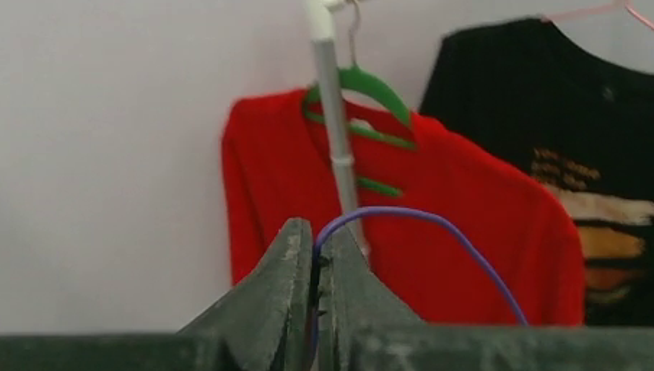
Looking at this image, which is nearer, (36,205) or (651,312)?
(36,205)

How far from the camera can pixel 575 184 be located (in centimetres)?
76.2

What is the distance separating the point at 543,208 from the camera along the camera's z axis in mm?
515

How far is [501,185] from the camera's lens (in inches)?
20.73

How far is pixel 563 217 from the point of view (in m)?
0.51

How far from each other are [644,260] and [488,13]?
364 mm

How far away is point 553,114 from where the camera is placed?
2.399ft

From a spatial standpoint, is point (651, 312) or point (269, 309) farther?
point (651, 312)

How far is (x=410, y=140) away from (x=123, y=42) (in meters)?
0.34

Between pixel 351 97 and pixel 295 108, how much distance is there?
65 mm

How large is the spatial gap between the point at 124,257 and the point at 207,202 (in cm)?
12.6

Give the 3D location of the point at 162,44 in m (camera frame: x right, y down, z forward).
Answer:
(-0.183, -0.157, 0.684)

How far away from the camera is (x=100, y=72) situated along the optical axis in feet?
2.22

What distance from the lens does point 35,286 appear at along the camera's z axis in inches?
30.40

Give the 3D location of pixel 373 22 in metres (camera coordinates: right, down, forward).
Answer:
(0.057, -0.203, 0.766)

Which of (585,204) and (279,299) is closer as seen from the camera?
(279,299)

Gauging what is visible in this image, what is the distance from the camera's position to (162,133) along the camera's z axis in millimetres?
734

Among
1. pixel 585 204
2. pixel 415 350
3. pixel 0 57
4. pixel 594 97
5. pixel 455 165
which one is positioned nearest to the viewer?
pixel 415 350

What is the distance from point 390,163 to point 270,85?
22.2 cm

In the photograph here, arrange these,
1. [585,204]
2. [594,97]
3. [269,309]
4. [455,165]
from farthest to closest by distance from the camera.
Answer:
[585,204], [594,97], [455,165], [269,309]

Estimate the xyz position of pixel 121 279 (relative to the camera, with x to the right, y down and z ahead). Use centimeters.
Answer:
(-26.5, 12.1, 81.0)

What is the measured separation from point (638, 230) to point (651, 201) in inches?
1.64

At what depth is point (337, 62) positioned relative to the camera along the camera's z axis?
582mm
